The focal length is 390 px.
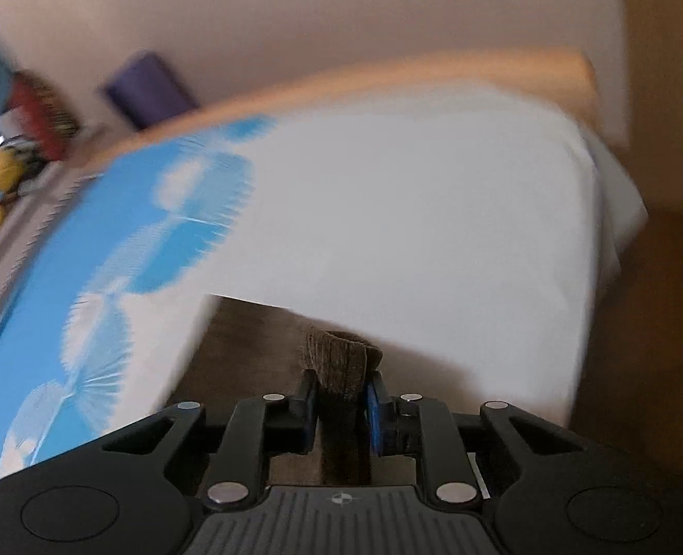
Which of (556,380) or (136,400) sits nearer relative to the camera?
(556,380)

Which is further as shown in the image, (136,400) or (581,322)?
(136,400)

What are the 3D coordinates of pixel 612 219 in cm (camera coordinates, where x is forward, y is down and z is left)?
(33.6, -6.5, -28.8)

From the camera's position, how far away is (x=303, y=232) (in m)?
0.371

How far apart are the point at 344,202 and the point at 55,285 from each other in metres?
0.681

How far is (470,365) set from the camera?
228mm

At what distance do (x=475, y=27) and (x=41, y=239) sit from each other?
4.369 ft

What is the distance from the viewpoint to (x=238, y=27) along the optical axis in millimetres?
830

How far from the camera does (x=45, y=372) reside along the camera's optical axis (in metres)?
0.481

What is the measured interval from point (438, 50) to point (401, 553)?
2.766ft

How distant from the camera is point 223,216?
18.11 inches

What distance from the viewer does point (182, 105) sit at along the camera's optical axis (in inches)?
43.43

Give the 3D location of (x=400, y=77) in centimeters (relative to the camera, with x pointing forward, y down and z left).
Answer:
(41.4, -23.8, -6.9)

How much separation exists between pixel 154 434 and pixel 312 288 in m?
0.251

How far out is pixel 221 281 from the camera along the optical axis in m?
0.389

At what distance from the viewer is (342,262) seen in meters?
0.326

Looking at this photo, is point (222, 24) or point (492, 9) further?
point (222, 24)
